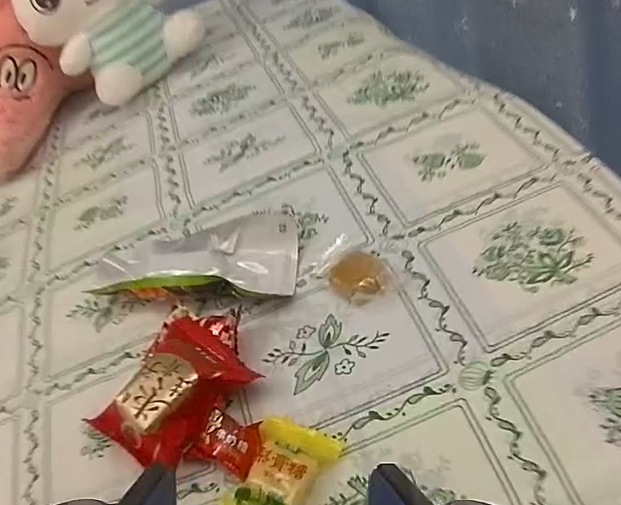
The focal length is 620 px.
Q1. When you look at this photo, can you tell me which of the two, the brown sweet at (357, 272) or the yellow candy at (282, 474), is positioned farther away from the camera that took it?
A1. The brown sweet.

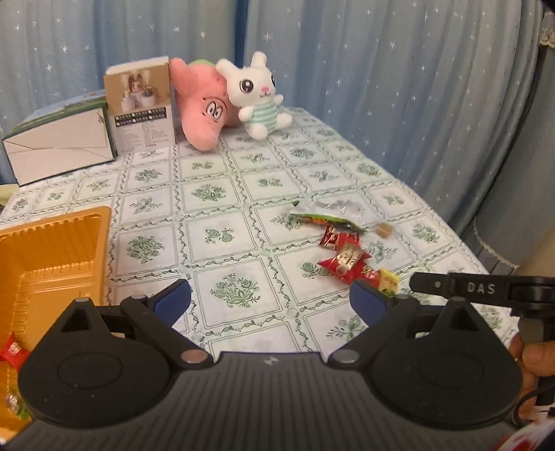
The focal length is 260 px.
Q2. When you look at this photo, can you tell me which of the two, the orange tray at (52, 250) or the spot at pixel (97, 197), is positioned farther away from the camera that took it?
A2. The spot at pixel (97, 197).

